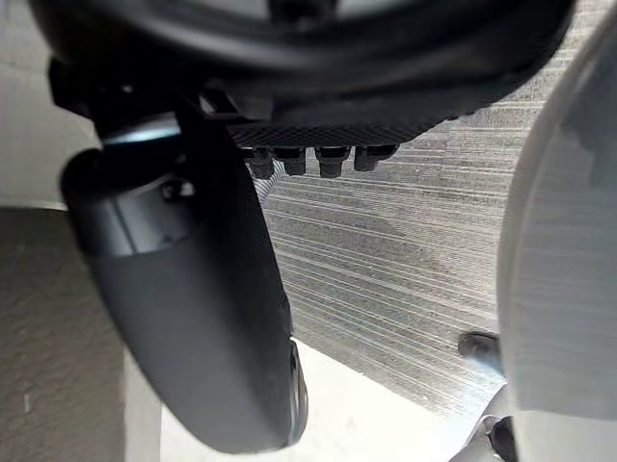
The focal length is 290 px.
Which one is less deep in the scene, the grey floor at (386, 270) or point (298, 141)?
Answer: point (298, 141)
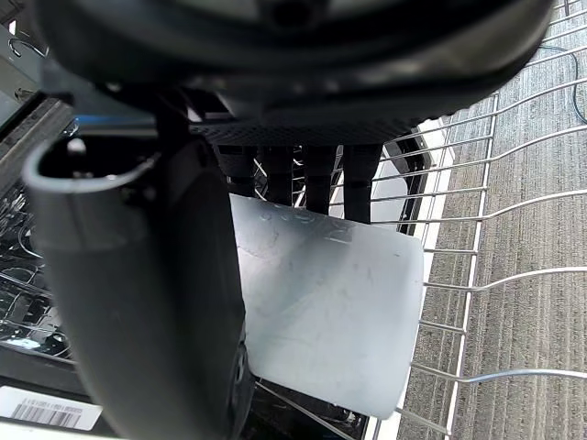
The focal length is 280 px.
Which one is less deep in the scene, point (226, 209) or the pale grey cup at (331, 312)?
Answer: point (226, 209)
